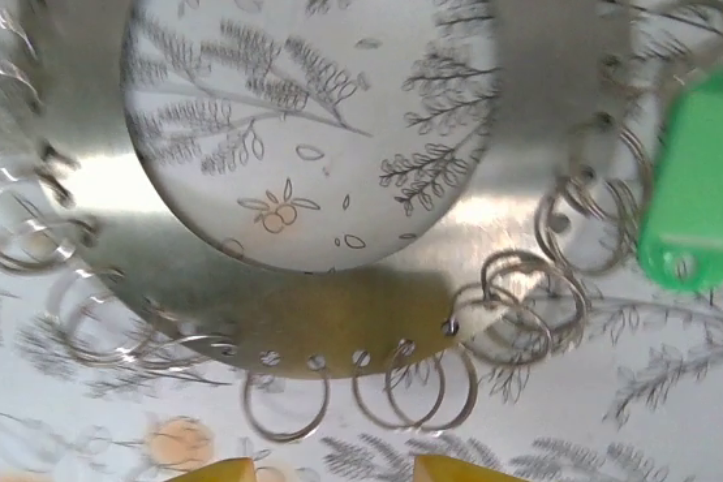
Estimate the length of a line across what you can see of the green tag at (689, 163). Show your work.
Real size ≈ 4.7 cm
Edges: (689, 81), (689, 291)
Size in the image = 291 - 81 = 210 px
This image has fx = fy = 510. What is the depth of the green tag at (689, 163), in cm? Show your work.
Depth = focal length · real size / size in the image = 510 · 4.7 / 210 = 11.4 cm
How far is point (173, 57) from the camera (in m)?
0.119
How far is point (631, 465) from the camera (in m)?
0.128
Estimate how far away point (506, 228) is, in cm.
11.9
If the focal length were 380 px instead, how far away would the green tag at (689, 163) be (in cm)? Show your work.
Depth = focal length · real size / size in the image = 380 · 4.7 / 210 = 8.5 cm
